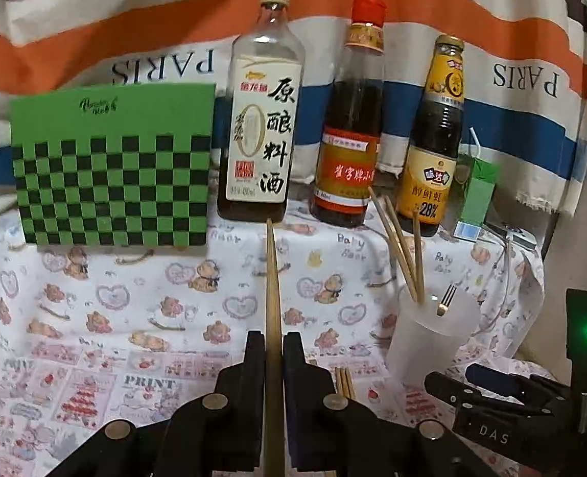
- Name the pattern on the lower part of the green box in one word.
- Checkered
- distance from the plastic cup at pixel x=427, y=342 to the small fork at pixel x=445, y=300?
- 3.3 in
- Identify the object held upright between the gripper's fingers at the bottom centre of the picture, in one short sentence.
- It is a wooden chopstick.
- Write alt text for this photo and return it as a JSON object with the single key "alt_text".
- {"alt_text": "A black gripper holding a wooden chopstick in front of a table with three sauce bottles, a green box and a frosted cup of utensils."}
- How far away does the small fork at pixel x=445, y=300 sit from the point where this was shot?
- 13.9 in
